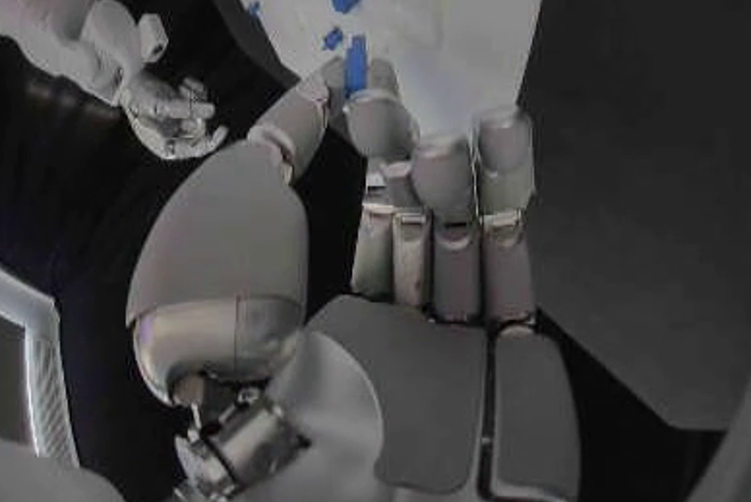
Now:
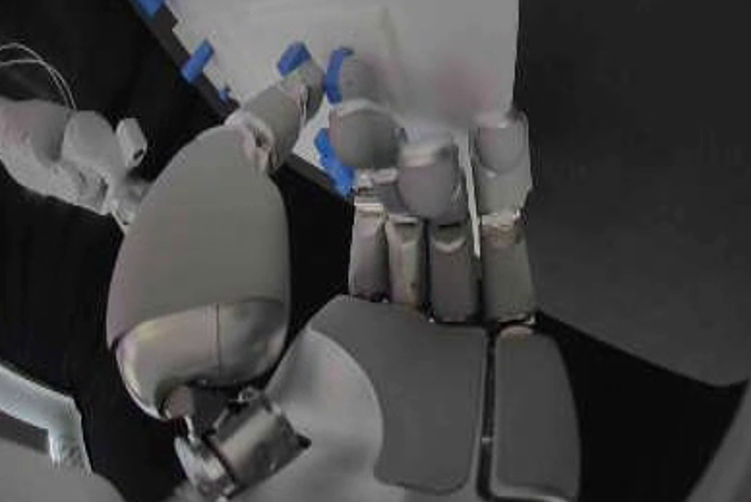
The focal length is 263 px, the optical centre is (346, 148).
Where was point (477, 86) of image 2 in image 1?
[503, 39]
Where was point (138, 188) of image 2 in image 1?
[152, 84]
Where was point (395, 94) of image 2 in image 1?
[429, 30]
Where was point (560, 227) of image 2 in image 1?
[553, 205]
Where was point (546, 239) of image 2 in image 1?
[538, 216]
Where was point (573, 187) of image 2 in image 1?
[572, 163]
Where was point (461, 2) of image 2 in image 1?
out of view
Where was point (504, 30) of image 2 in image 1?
out of view
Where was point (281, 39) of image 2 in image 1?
out of view
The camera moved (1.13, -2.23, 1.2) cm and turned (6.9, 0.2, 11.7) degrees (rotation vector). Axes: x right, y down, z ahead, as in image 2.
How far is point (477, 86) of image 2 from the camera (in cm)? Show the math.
In image 1: (503, 39)
Lens distortion: too large to triangulate
Depth by eye ≈ 10.7 cm
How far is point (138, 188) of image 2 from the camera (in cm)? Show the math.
In image 1: (152, 84)
Lens distortion: too large to triangulate
Depth by eye ≈ 30.3 cm
